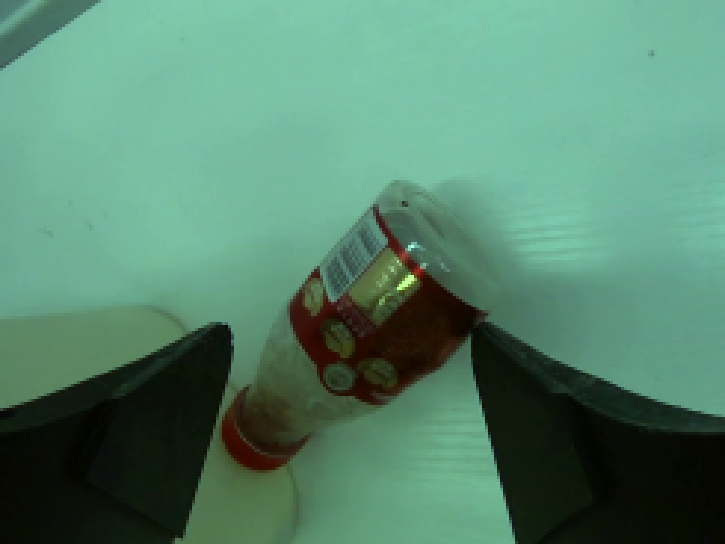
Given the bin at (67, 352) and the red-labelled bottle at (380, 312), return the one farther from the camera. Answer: bin
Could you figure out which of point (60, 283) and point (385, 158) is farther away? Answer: point (60, 283)
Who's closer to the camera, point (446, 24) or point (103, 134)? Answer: point (446, 24)
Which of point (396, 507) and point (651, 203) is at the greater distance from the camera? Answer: point (396, 507)
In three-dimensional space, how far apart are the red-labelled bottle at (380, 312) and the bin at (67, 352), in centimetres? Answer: 16.9
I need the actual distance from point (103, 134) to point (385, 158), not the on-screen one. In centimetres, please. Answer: 21.1
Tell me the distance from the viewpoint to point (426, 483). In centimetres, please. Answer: 19.9
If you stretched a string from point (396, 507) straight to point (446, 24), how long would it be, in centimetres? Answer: 21.4
